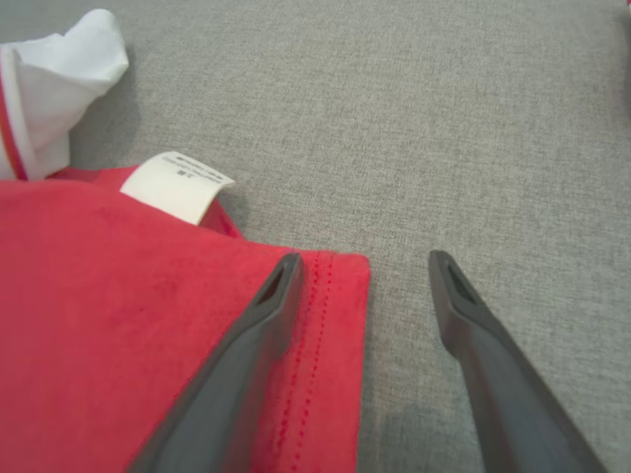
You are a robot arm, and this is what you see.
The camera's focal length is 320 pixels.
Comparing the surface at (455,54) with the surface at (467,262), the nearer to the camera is the surface at (467,262).
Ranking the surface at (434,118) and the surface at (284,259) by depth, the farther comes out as the surface at (434,118).
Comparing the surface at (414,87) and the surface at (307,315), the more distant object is the surface at (414,87).
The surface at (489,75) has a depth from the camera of 14 cm.
